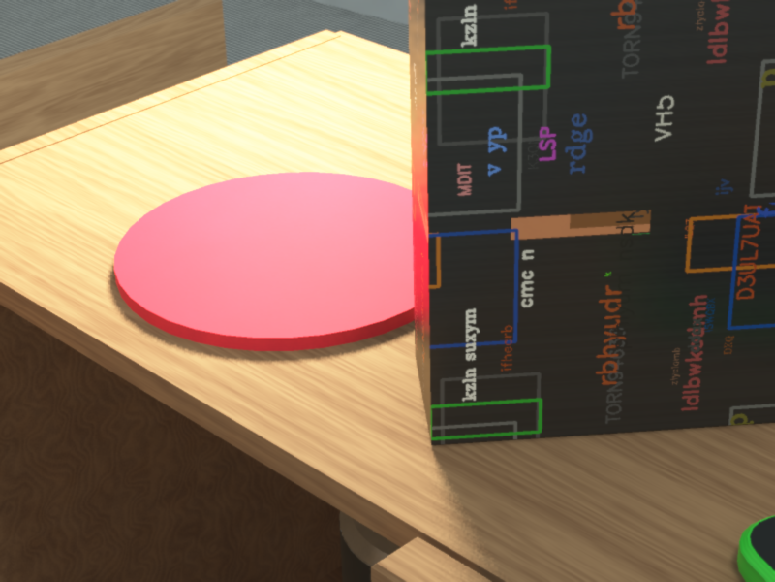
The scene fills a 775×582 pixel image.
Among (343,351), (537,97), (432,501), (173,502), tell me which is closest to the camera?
(537,97)

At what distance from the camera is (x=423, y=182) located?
0.362m

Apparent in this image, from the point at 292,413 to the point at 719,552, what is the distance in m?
0.107

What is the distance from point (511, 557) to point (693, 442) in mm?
60

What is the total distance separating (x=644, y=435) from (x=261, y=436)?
3.50 inches

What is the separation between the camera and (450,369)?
0.376m

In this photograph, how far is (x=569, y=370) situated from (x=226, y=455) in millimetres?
291

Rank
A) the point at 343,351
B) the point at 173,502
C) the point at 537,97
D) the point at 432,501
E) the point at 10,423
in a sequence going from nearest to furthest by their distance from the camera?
the point at 537,97
the point at 432,501
the point at 343,351
the point at 10,423
the point at 173,502

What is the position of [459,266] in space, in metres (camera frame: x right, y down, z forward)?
(0.016, -0.005, 0.364)

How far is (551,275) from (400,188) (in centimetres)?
13.5

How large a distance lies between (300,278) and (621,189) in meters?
0.118

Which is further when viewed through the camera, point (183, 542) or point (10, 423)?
point (183, 542)

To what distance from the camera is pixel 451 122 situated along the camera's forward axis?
34.7 cm

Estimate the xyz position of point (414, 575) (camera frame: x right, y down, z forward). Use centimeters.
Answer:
(0.5, 5.9, 34.7)

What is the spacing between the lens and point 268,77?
0.583 m

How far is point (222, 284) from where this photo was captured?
44.7 cm

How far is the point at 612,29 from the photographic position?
34.0 centimetres

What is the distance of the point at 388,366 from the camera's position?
0.418 m

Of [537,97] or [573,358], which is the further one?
[573,358]

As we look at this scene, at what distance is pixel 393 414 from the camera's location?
0.399m

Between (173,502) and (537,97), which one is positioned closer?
(537,97)

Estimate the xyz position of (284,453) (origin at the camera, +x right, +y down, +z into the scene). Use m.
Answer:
(-0.024, 0.037, 0.388)

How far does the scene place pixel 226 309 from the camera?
1.430 feet
